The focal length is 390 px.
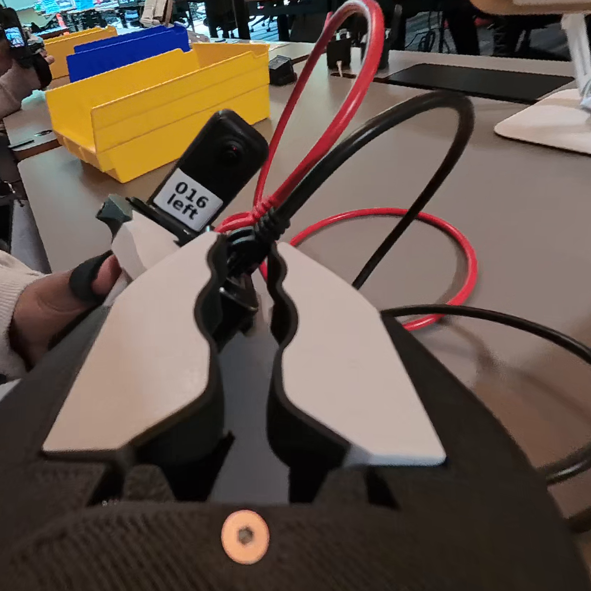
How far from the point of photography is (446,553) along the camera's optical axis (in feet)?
0.18

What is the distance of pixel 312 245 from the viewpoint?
13.69 inches

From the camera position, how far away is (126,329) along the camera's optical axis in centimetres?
8.5

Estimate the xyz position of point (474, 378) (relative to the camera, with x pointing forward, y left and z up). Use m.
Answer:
(0.239, -0.097, -0.045)

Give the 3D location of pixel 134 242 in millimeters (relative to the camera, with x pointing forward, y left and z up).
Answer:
(148, 65, 22)

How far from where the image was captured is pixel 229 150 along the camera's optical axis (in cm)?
24.7

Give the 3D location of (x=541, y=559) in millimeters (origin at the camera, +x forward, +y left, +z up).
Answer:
(60, -32, -35)

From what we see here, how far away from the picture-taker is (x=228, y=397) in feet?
0.79

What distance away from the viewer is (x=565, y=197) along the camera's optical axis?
0.36 meters

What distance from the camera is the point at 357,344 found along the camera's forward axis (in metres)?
0.09

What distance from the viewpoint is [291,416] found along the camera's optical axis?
7.3 cm

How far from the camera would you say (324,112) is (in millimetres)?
592
